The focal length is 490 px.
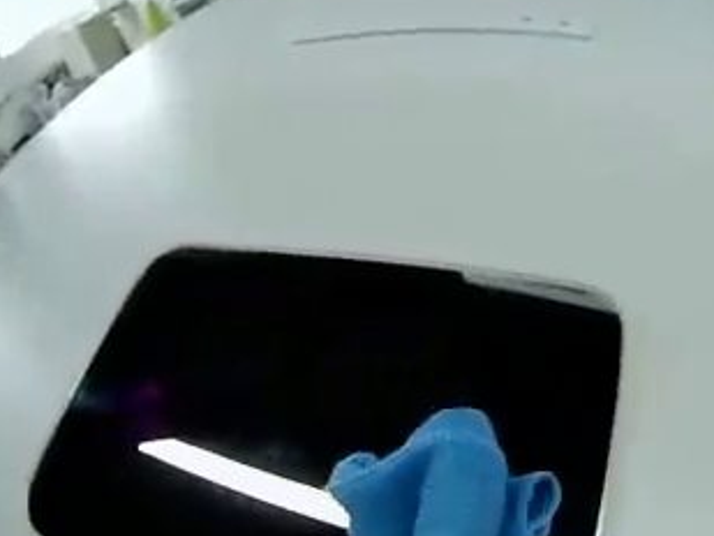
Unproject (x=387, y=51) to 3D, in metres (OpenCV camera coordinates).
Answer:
(0.019, -0.188, 0.391)

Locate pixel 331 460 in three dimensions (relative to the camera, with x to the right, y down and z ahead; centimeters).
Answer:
(-0.9, 6.1, 14.8)

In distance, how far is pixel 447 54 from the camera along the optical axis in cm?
36.3

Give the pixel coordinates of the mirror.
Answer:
[283, 373]

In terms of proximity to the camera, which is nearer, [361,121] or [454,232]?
[454,232]

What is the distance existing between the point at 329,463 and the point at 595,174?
0.184 m

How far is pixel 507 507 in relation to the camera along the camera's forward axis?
0.329 ft

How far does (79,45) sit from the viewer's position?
3738 mm

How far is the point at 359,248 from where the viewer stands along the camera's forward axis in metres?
0.219

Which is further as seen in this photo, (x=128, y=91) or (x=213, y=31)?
(x=213, y=31)

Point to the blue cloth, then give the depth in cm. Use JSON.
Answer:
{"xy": [449, 500], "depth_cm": 9.7}

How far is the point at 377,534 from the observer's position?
10.5 cm

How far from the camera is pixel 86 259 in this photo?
292 millimetres

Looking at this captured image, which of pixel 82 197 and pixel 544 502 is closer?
pixel 544 502

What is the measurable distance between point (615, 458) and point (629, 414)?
0.017 metres

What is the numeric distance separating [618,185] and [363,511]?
192 millimetres

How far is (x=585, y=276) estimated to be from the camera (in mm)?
178

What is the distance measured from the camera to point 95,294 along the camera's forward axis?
26.0cm

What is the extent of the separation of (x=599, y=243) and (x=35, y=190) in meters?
0.521
